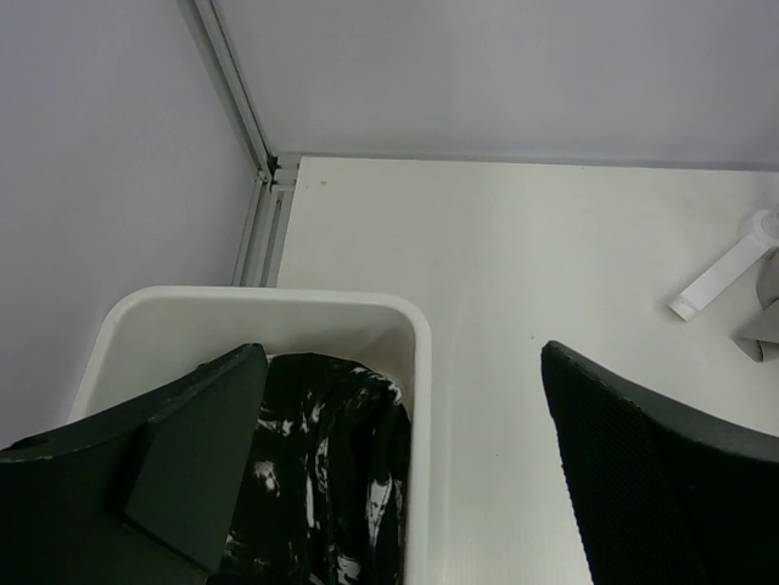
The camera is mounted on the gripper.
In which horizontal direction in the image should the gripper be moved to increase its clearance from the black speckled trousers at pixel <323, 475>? right
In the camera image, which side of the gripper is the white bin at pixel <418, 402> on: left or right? right
